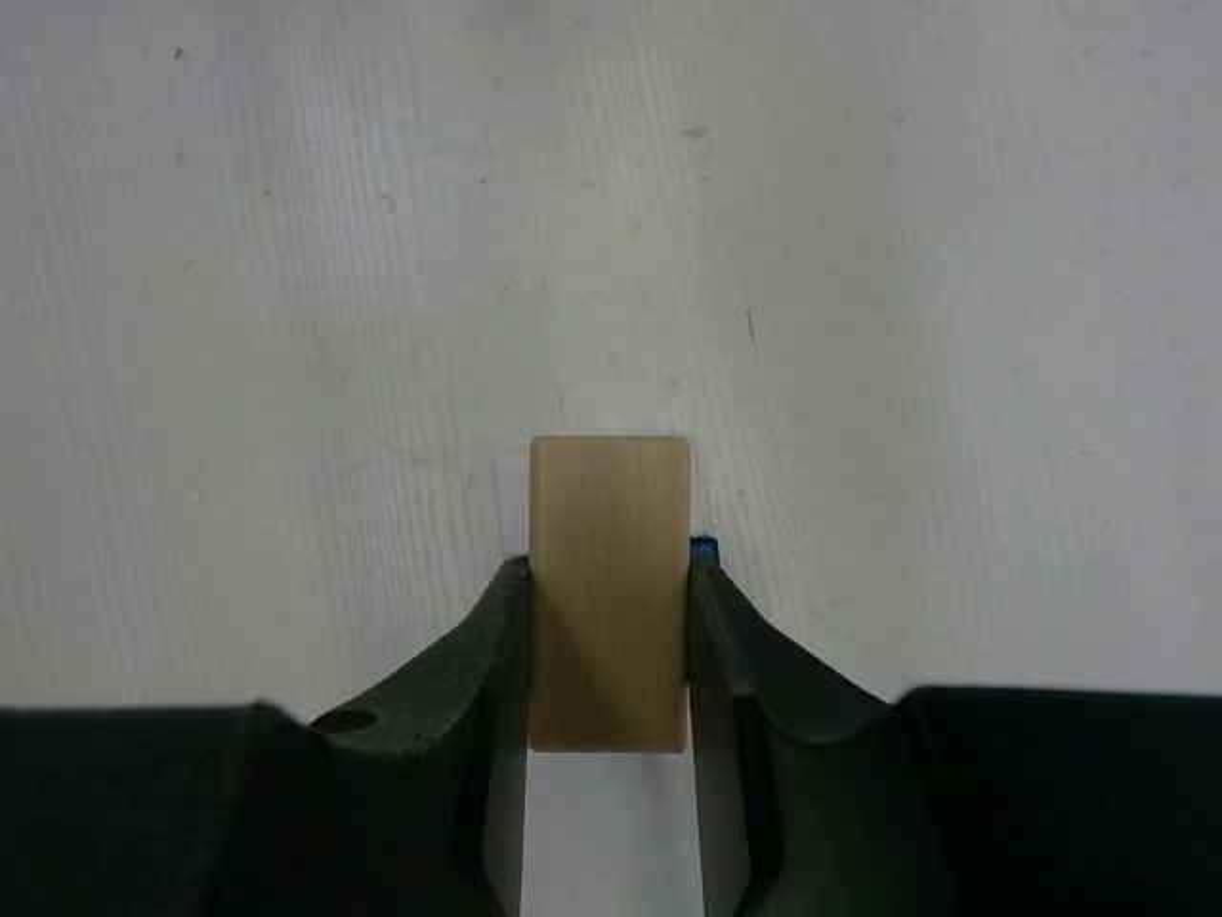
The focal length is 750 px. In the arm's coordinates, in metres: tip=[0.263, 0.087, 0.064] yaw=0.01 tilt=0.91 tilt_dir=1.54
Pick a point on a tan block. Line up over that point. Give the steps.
Tan block: at (611, 574)
Where the gripper would land: (619, 560)
Error right in the image ≈ -0.002 m
Error up in the image ≈ -0.001 m
Image right, in the arm's axes = (cos(yaw), sin(yaw)) = (cos(0.01), sin(0.01)) = (1.000, 0.010)
Image up, in the arm's axes = (-sin(yaw), cos(yaw)) = (-0.010, 1.000)
Move = error right * image right + error up * image up = -0.002 * (1.000, 0.010) + (-0.001) * (-0.010, 1.000) = (-0.002, -0.001) m
Target = tip + move = (0.263, 0.087) + (-0.002, -0.001) = (0.261, 0.086) m
Length of the move = sqrt((-0.002)^2 + (-0.001)^2) = 0.002 m
Lined up before the move (within 0.02 m)? 0.002 < 0.02, so yes
